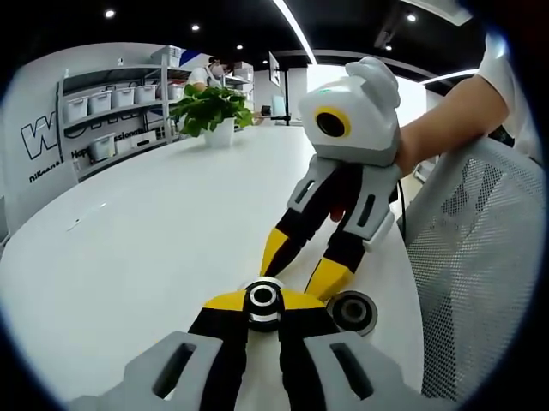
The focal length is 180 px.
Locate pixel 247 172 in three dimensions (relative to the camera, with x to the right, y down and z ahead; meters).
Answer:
(-0.056, -0.087, 0.424)

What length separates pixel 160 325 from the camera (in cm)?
10.7

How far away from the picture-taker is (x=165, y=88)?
168.7 centimetres

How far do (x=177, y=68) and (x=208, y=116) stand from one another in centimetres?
232.9

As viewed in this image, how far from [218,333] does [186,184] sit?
36.6cm

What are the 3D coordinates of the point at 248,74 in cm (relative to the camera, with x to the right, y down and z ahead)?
(-55.6, -330.8, 354.8)

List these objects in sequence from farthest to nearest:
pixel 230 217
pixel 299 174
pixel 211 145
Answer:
pixel 211 145, pixel 299 174, pixel 230 217

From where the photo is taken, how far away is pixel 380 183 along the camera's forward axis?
11.7 centimetres

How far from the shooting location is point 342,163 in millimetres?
149

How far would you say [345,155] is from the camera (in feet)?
0.448

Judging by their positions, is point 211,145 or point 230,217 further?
point 211,145

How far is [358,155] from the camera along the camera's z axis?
0.125 metres

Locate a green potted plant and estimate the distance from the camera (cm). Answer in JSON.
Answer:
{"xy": [210, 112], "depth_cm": 63.4}

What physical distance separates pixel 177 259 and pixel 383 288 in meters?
0.215

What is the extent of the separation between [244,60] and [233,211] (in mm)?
5749

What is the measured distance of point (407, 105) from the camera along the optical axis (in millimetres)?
3696

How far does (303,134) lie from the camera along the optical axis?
1.124 metres

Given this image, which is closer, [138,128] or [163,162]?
[163,162]
